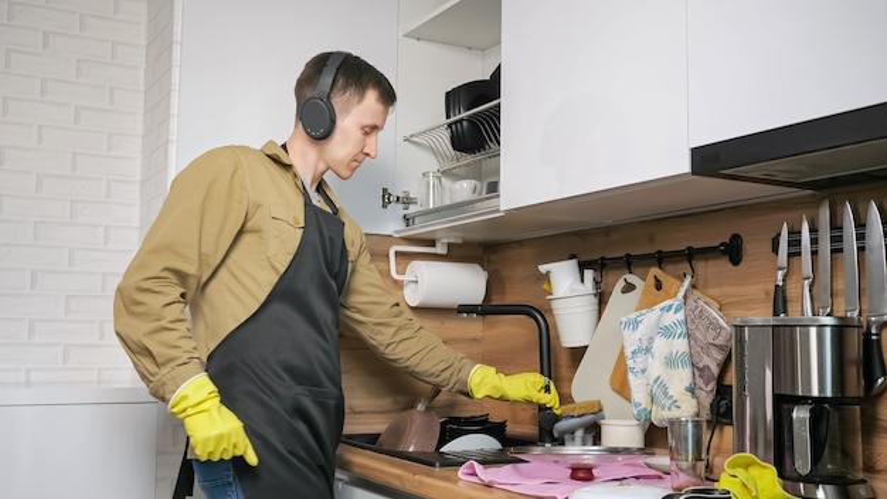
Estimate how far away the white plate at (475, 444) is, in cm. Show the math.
Edge pixels: (439, 449), (503, 447)
True size ≈ 14.6 cm
Size in pixels = √((503 − 439)² + (449 − 447)²) = 64 px
Focal length ≈ 940 px
Depth = focal length × true size ÷ size in pixels = 940 × 14.6 ÷ 64 = 214.4 cm
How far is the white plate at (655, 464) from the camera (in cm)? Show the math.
Edge pixels: (643, 460), (670, 471)
True size ≈ 5.7 cm
Size in pixels = √((670 − 643)² + (471 − 460)²) = 29 px
Depth = focal length × true size ÷ size in pixels = 940 × 5.7 ÷ 29 = 184.8 cm
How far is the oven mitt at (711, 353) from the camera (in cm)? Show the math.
Edge pixels: (693, 289), (708, 419)
True size ≈ 27.3 cm
Size in pixels = √((708 − 693)² + (419 − 289)²) = 131 px
Depth = focal length × true size ÷ size in pixels = 940 × 27.3 ÷ 131 = 195.9 cm
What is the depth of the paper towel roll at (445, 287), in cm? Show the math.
Edge pixels: (403, 284), (486, 285)
True size ≈ 23.3 cm
Size in pixels = √((486 − 403)² + (285 − 284)²) = 83 px
Depth = focal length × true size ÷ size in pixels = 940 × 23.3 ÷ 83 = 263.9 cm
